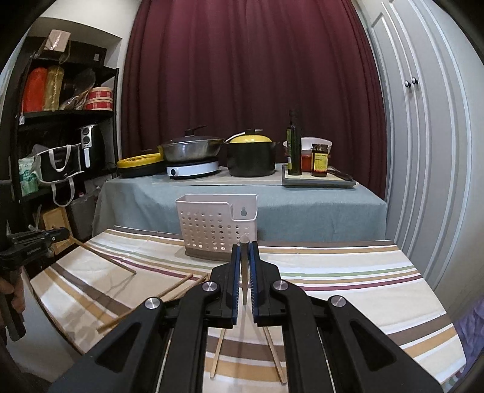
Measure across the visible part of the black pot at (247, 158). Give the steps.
True size ≈ 20.7 cm
Edge pixels: (227, 160), (275, 158)
Size in the image = √((275 − 227)² + (160 − 158)²) = 48 px
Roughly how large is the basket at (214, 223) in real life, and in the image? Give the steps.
True size ≈ 16.1 cm
Edge pixels: (216, 194), (216, 260)
Size in the image = 260 − 194 = 66 px
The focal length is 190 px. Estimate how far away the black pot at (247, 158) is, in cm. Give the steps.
Depth = focal length × true size ÷ size in the image = 190 × 20.7 ÷ 48 = 81.9 cm
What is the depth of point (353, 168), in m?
0.937
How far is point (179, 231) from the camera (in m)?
0.702
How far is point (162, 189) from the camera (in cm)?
73.4
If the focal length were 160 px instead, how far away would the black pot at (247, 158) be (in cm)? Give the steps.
Depth = focal length × true size ÷ size in the image = 160 × 20.7 ÷ 48 = 69.0 cm
